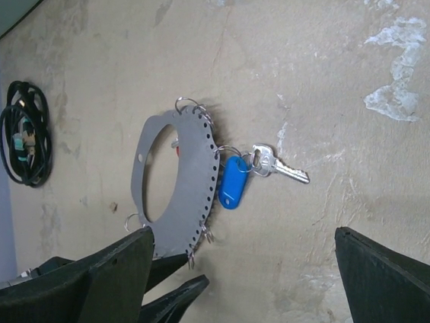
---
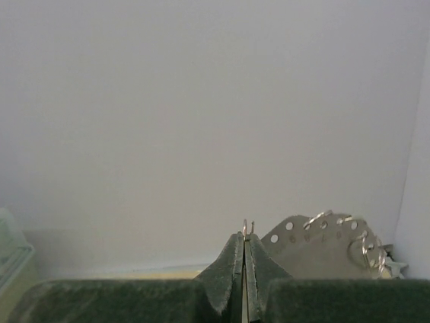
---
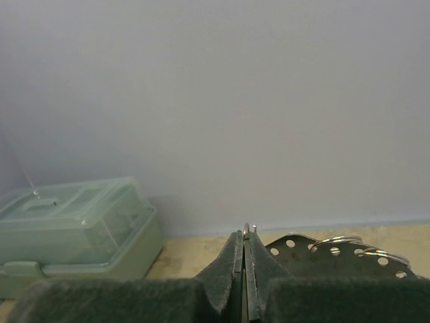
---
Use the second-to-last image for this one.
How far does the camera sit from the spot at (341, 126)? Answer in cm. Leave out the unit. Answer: 64.2
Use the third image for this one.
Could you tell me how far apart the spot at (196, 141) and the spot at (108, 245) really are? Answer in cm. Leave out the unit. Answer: 29.0
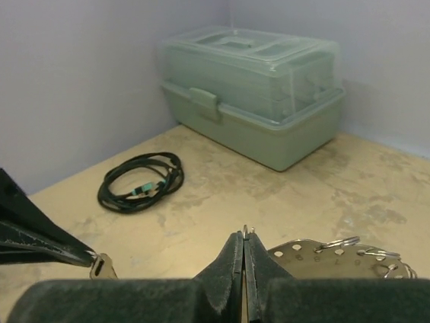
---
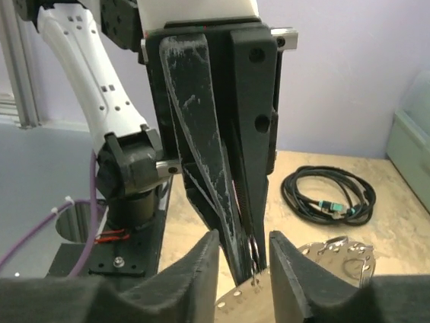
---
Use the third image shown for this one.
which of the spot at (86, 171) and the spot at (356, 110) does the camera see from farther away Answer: spot at (86, 171)
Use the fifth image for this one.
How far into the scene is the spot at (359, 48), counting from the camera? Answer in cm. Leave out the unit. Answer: 65.1
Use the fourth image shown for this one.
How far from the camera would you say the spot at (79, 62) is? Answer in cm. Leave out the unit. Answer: 72.9
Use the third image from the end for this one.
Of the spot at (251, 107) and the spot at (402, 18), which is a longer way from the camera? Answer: spot at (251, 107)
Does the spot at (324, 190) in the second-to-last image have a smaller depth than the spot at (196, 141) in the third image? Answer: Yes.
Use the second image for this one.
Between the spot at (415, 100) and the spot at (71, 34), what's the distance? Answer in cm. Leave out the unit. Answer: 64.4
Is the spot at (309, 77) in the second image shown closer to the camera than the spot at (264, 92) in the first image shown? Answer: No.
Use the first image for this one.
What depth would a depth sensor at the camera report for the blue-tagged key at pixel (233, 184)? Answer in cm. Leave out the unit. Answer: 27.2
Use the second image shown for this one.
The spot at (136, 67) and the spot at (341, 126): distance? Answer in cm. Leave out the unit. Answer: 40.5
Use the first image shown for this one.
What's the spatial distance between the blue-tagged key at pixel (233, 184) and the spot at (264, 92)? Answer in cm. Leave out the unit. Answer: 7.7
